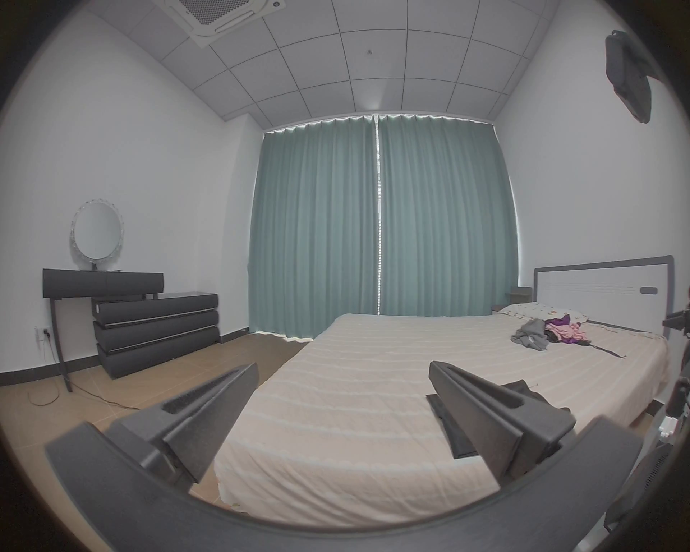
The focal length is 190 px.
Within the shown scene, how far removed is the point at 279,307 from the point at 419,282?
5.289ft

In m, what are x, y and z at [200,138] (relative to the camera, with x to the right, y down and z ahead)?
(-1.708, -1.646, 1.538)

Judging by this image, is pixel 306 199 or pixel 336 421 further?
pixel 306 199

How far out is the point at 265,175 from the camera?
87.09 inches

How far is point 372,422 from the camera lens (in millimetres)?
343

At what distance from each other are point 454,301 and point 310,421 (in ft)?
6.311

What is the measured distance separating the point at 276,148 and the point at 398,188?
1.784 meters

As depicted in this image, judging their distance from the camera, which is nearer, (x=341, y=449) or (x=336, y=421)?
(x=341, y=449)

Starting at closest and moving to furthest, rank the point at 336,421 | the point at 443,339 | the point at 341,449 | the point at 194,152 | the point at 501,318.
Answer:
the point at 341,449 < the point at 336,421 < the point at 443,339 < the point at 501,318 < the point at 194,152

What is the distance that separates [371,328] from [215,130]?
9.678ft

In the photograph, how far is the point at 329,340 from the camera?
3.072ft

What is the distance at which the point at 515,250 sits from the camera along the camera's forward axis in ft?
5.535

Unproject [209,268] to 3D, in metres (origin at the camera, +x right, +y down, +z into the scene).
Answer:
(-1.490, -0.090, 1.787)

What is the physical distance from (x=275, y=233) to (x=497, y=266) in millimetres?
2638

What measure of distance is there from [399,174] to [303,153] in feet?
4.105

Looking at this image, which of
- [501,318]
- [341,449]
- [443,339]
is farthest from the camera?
[501,318]

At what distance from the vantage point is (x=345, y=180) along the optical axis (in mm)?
2020

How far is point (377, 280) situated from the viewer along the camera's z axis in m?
1.951

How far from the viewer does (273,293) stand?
215.3 cm

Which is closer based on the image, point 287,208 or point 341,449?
point 341,449

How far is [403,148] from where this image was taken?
190.7cm

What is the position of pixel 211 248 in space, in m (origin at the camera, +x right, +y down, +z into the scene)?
(-1.482, -0.318, 1.792)

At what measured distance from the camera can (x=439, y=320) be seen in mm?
1391
